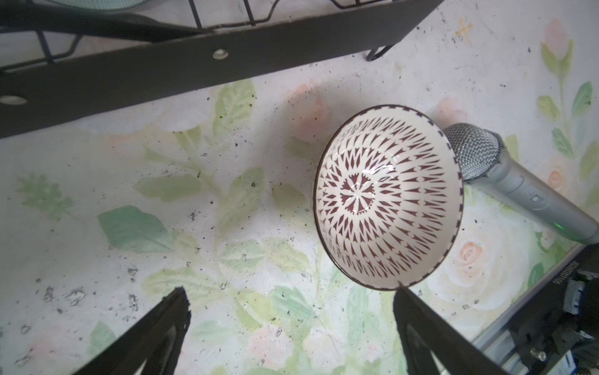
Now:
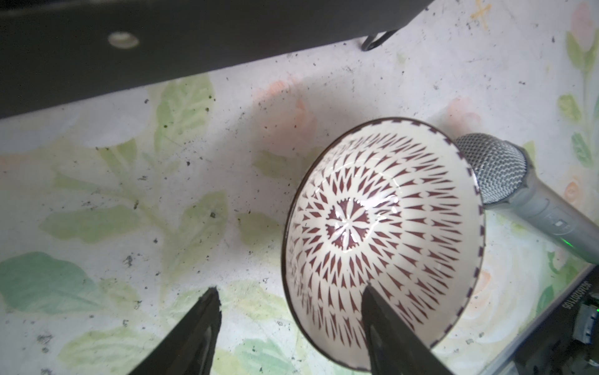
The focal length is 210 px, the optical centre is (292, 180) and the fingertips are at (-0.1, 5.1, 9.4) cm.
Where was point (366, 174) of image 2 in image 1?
[371, 153]
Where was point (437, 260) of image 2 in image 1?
[429, 219]
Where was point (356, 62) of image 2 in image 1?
[362, 70]
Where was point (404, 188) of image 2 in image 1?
[402, 165]
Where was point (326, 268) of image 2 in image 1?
[341, 226]
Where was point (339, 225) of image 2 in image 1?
[351, 194]
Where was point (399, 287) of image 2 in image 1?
[399, 242]
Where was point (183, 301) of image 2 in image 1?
[230, 250]
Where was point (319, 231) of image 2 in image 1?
[335, 198]
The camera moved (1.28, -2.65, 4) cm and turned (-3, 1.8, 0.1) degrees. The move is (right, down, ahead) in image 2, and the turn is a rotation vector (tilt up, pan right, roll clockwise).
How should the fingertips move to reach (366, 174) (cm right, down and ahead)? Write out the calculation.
In image 1: (371, 153)
Lens distortion: small, but non-square pixels can throw off triangulation
Estimated depth ~ 13.8 cm
Right of the camera = (x - centre x) * depth / focal length = (366 - 292) * 13.8 / 210 = 4.9 cm
Down from the camera = (y - centre y) * depth / focal length = (174 - 180) * 13.8 / 210 = -0.4 cm
Offset = (right, down, depth) - fingertips = (4.9, -0.4, 13.8) - (-0.1, 5.1, 9.4) = (5.0, -5.5, 4.4) cm
If I closed now, would that point be between the fingertips? no
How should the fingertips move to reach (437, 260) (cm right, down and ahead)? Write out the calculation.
In image 1: (429, 219)
Lens distortion: small
Corrected for the turn = (429, 219) rotated by (3, -1.8, -0.1) degrees = (419, 207)
Disparity in y = 207 - 260 = -53 px
Pixels from centre = 207 - 180 = 27 px
Depth = (focal length * move down - pixels from centre * move ahead) / disparity = (210 * (-2.65) - 27 * 4) / (-53) = (-556.5 - 108) / (-53) = -664.5 / (-53) = 12.5 cm
Right of the camera ~ 8.7 cm
Down from the camera ~ 4.5 cm
Offset = (right, down, depth) - fingertips = (8.7, 4.5, 12.5) - (-0.1, 5.1, 9.4) = (8.8, -0.6, 3.1) cm
If I closed now, would that point be between the fingertips? no
